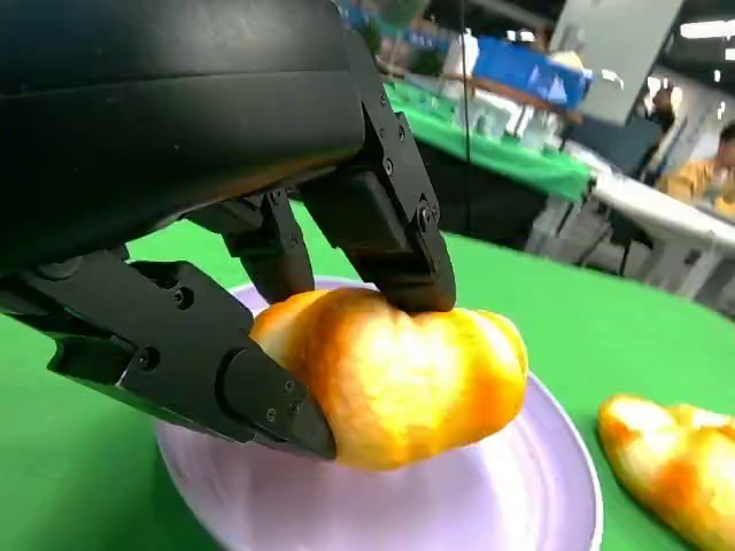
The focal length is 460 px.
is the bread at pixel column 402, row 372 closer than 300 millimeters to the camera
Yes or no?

Yes

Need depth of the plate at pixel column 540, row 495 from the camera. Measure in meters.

Approximately 0.199 meters.

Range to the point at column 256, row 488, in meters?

About 0.166 meters from the camera.

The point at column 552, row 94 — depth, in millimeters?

Its depth is about 884 millimeters.

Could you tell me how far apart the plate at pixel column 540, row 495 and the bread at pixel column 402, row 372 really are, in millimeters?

Estimated: 119 millimeters.

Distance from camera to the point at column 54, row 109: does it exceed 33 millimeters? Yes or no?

Yes

